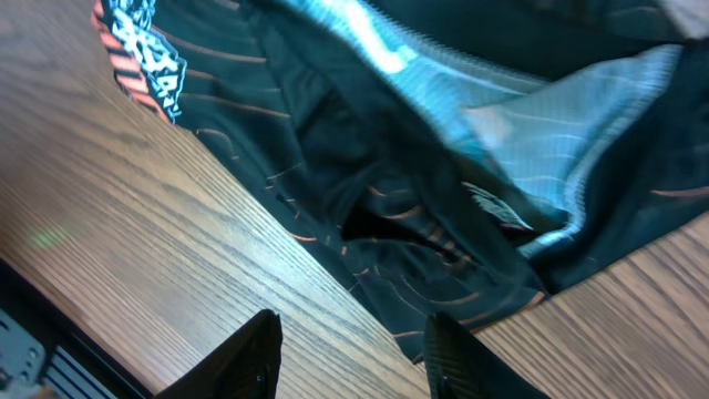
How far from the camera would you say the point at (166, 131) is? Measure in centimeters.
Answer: 21.8
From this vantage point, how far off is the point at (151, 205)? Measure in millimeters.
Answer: 241
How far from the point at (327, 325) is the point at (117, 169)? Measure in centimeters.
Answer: 17.4
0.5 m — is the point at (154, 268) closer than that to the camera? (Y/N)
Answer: Y
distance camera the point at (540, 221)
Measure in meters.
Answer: 0.135
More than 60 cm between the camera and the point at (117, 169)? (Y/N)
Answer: N
